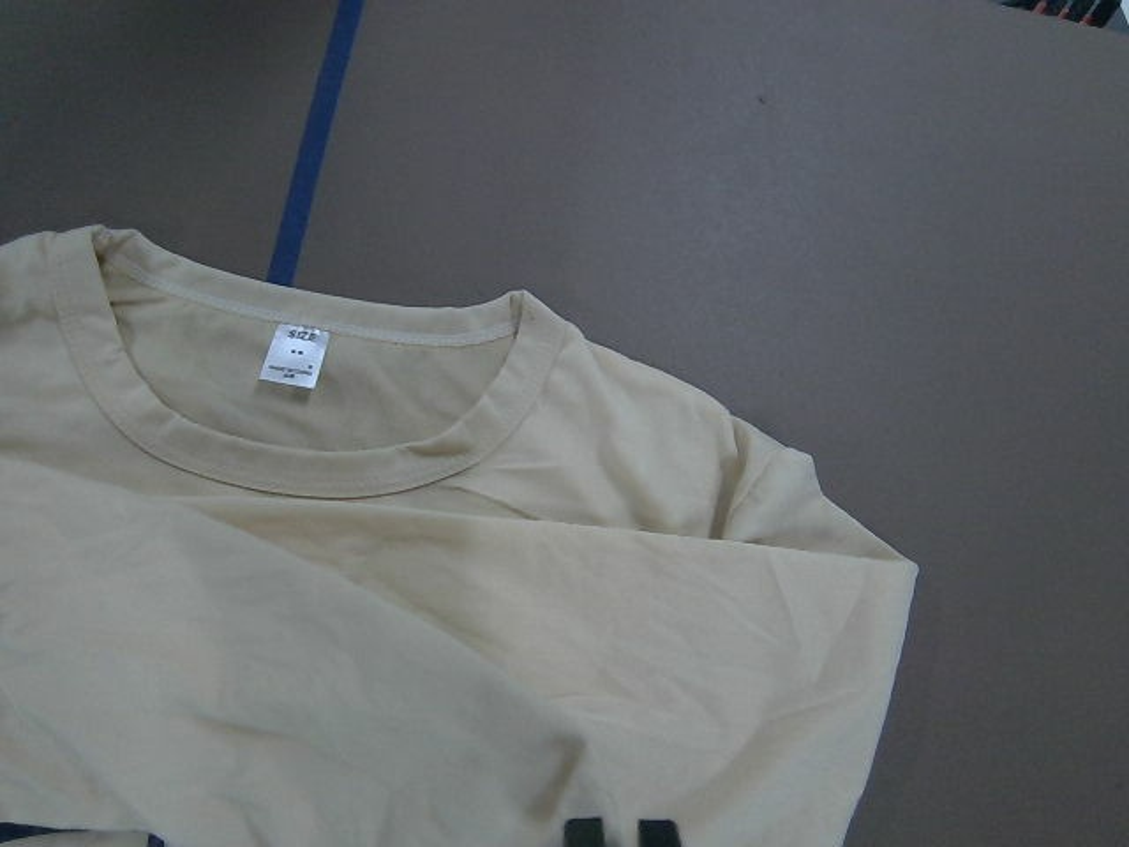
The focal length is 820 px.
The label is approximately 0.8 in in width.
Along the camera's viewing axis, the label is 12.5 in out.
